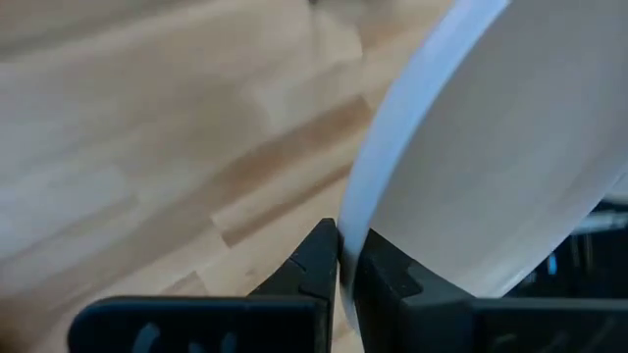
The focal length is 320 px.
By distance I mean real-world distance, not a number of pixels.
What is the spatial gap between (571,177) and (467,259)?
71mm

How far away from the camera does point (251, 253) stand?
35.9 cm

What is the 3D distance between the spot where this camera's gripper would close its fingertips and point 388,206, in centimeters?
2.0

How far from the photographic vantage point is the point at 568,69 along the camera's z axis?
128 millimetres

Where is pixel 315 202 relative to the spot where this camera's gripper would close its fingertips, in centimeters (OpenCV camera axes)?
(-1.1, 0.9, 28.0)

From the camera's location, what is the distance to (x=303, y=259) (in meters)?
0.074

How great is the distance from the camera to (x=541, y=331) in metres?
0.037

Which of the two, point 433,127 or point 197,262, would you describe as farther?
point 197,262

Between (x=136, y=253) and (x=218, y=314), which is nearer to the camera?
(x=218, y=314)

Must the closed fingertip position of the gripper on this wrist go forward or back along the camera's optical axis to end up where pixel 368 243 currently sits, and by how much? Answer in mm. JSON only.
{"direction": "back", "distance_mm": 24}

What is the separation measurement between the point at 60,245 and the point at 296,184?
0.751 ft

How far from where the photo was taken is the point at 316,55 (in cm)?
36.0

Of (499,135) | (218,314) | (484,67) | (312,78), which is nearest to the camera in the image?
(218,314)

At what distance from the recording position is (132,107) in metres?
0.282

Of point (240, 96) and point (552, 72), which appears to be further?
point (240, 96)

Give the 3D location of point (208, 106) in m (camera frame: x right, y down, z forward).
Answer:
(-0.106, -0.072, 0.313)

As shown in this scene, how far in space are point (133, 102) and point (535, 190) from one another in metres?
0.309

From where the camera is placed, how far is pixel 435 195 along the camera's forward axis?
13.1cm

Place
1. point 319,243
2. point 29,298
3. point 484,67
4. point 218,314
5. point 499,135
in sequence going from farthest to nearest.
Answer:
point 29,298
point 499,135
point 484,67
point 319,243
point 218,314

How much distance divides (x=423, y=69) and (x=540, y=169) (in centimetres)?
11.9

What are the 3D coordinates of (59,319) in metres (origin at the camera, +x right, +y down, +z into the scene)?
(-0.228, 0.124, 0.279)

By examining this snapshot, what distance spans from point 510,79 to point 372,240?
0.086 meters

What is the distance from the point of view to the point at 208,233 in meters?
0.332

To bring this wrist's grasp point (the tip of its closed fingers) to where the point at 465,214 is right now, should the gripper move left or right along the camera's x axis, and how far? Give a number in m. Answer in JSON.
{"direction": "right", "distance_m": 0.060}

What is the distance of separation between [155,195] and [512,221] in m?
0.291

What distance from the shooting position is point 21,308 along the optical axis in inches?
10.45

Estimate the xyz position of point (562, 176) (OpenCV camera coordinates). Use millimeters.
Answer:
(128, -2, 164)
